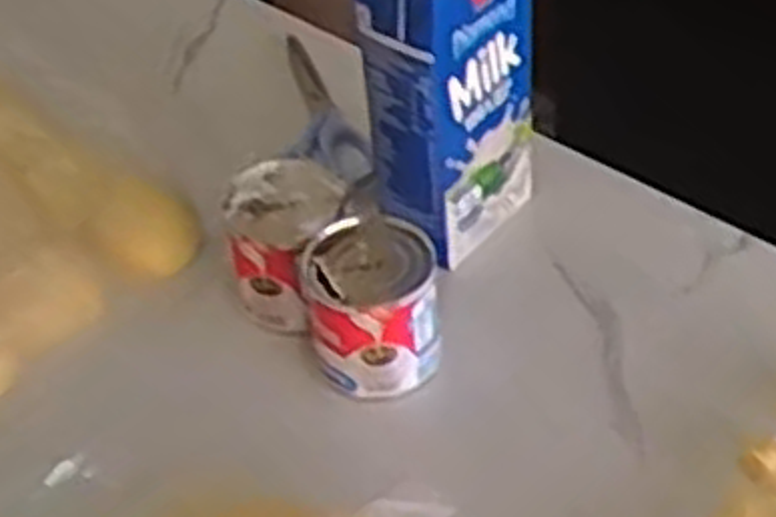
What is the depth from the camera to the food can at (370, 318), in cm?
73.3
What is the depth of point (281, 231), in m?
0.727
